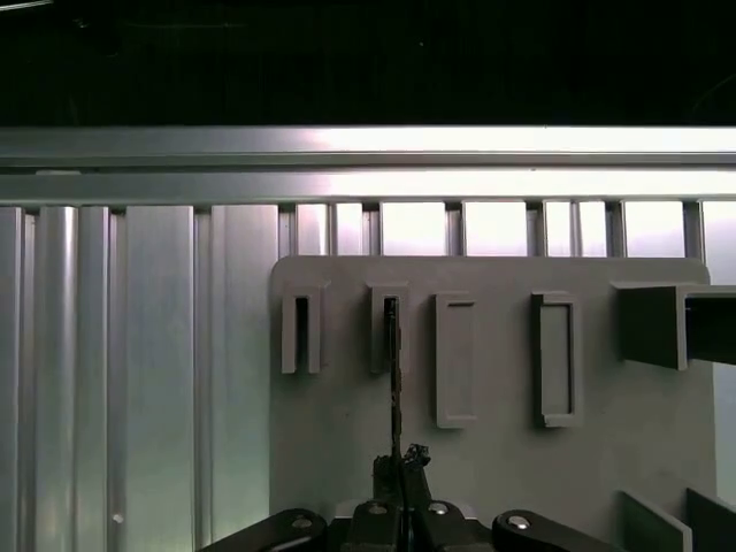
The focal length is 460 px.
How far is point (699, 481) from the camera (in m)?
0.21
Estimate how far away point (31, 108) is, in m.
0.98
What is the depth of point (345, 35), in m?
0.99
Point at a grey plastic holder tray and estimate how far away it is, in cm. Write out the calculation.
Position in the image: (512, 344)
Edges: (272, 402), (712, 405)
Apparent size = √((712 − 272)² + (405 − 402)²) = 440 px
True size ≈ 20.7 cm
Distance from the camera = focal length × true size ÷ apparent size = 460 × 20.7 ÷ 440 = 21.6 cm
